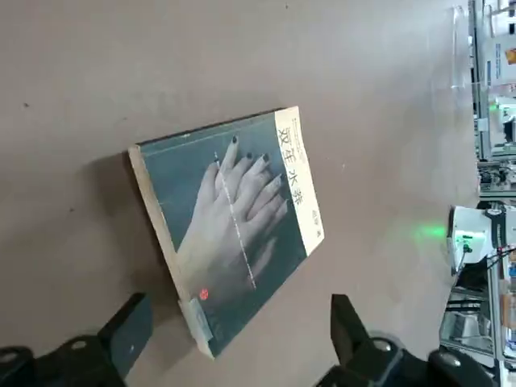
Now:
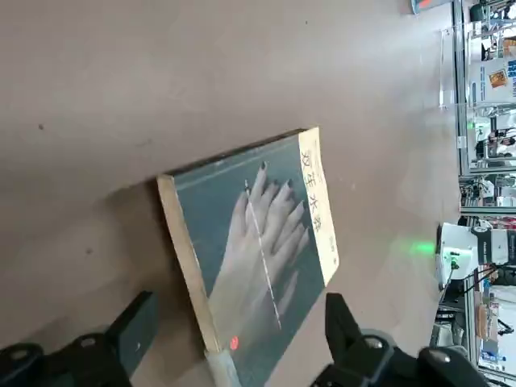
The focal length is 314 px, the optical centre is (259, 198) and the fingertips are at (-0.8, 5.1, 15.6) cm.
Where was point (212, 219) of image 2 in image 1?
[179, 184]
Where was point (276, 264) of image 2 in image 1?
[250, 230]
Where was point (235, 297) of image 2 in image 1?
[204, 254]
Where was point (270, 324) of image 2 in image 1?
[243, 283]
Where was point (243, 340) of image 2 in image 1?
[213, 294]
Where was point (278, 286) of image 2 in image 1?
[252, 250]
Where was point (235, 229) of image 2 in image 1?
[204, 195]
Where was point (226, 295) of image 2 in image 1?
[195, 252]
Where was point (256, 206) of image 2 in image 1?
[227, 176]
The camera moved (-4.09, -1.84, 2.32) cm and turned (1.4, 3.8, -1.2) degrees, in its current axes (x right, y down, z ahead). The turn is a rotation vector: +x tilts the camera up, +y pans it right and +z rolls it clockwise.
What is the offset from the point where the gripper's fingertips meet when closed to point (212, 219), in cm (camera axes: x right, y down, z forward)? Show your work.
Match in image 1: (179, 184)
Lens distortion: small
Without the rotation = (179, 184) rotated by (-1.4, -3.8, 1.2) degrees = (157, 190)
Parallax in x = 157 − 212 = -55 px
Pixels from centre = 157 − 259 = -102 px
Depth = (focal length × move right − pixels from centre × move ahead) ÷ parallax = (314 × (-4.09) − (-102) × 2.32) ÷ (-55) = (-1284.26 − (-236.64)) ÷ (-55) = -1047.62 ÷ (-55) = 19.0 cm
Right of the camera = (x − centre x) × depth ÷ focal length = (212 − 259) × 19.0 ÷ 314 = -2.8 cm
Down from the camera = (y − centre y) × depth ÷ focal length = (219 − 198) × 19.0 ÷ 314 = 1.3 cm
From the fingertips = (right, down, depth) − fingertips = (-2.8, 1.3, 19.0) − (-0.8, 5.1, 15.6) = (-2.0, -3.8, 3.4) cm
Between the fingers? no
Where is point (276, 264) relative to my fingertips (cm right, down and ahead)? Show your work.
Match in image 1: (250, 230)
Lens distortion: small
Without the rotation = (250, 230) rotated by (-1.4, -3.8, 1.2) degrees = (228, 238)
Parallax in x = 228 − 276 = -48 px
Pixels from centre = 228 − 259 = -31 px
Depth = (focal length × move right − pixels from centre × move ahead) ÷ parallax = (314 × (-4.09) − (-31) × 2.32) ÷ (-48) = (-1284.26 − (-71.92)) ÷ (-48) = -1212.34 ÷ (-48) = 25.3 cm
Right of the camera = (x − centre x) × depth ÷ focal length = (276 − 259) × 25.3 ÷ 314 = 1.4 cm
Down from the camera = (y − centre y) × depth ÷ focal length = (264 − 198) × 25.3 ÷ 314 = 5.3 cm
From the fingertips = (right, down, depth) − fingertips = (1.4, 5.3, 25.3) − (-0.8, 5.1, 15.6) = (2.2, 0.2, 9.7) cm
Between the fingers? no
